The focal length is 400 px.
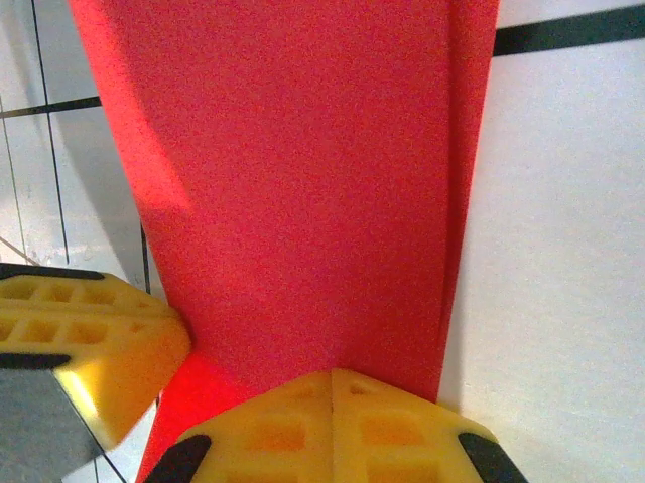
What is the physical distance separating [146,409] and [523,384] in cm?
11.1

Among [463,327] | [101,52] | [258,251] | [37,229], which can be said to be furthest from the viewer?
[37,229]

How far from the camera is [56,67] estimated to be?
185 millimetres

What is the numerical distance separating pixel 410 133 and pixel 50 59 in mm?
200

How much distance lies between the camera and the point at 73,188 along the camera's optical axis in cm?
19.8

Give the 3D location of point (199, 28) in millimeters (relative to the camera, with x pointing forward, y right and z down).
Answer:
(100, -31, -55)

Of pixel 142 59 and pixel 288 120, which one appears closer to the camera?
pixel 288 120

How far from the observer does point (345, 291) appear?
87 mm

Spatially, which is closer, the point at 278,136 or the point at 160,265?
the point at 278,136

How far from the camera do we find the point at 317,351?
9.6 centimetres

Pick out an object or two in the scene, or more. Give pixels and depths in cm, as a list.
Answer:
- layered paper [303,181]: 8.8 cm

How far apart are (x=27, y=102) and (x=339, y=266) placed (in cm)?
23.7

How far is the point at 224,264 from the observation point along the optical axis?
115 mm

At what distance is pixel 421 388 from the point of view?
7.9 cm

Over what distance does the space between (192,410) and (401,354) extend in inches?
3.56

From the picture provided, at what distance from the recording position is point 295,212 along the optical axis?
0.09 meters

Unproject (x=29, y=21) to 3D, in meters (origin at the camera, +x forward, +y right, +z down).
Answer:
(0.199, -0.147, -0.113)

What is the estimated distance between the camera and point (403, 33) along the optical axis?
0.07 m
